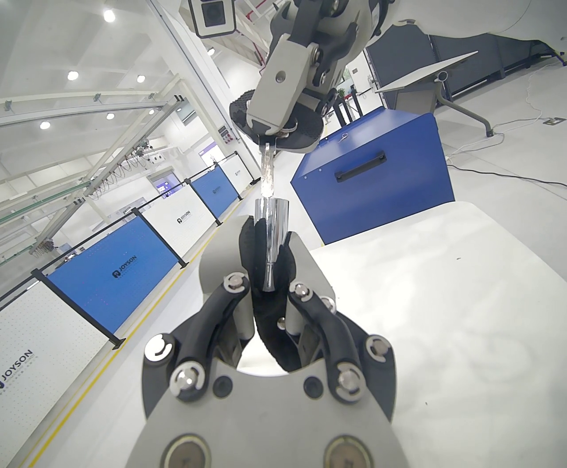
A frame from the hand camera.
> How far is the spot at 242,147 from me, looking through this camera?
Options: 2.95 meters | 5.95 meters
5.95 meters
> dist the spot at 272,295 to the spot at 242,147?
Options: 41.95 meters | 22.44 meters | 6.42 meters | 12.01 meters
6.42 meters
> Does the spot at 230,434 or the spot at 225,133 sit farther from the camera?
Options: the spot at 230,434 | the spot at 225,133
the spot at 225,133
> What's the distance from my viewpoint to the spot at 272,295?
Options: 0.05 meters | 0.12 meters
0.12 meters
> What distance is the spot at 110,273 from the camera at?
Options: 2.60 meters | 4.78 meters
2.60 meters
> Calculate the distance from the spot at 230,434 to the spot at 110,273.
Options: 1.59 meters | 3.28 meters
3.28 meters
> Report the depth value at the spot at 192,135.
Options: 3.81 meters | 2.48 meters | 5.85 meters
5.85 meters
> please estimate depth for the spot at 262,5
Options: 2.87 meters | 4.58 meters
4.58 meters
